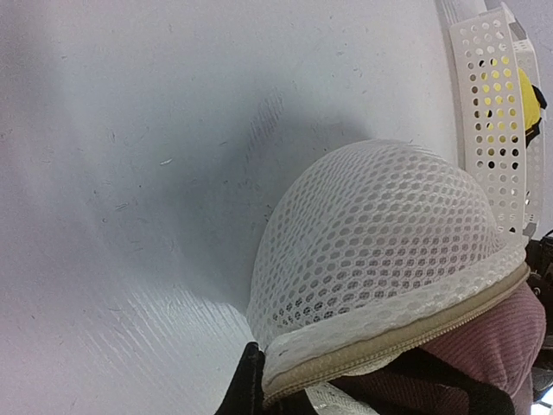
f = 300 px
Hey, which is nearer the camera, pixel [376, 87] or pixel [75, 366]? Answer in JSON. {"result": "pixel [75, 366]"}
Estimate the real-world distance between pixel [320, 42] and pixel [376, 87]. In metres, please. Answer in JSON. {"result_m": 0.062}
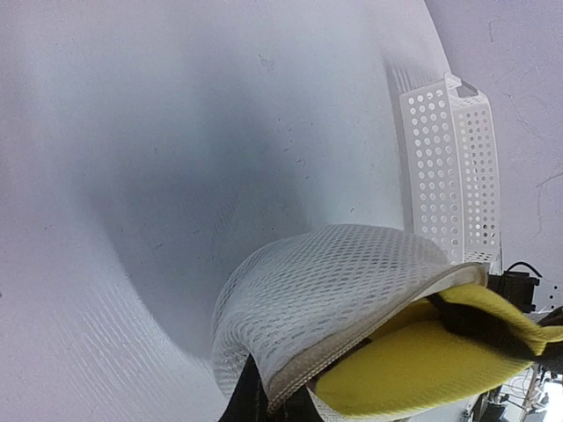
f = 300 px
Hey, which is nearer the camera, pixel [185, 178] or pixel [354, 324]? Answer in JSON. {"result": "pixel [354, 324]"}
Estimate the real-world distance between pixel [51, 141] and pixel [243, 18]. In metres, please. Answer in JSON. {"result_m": 0.205}
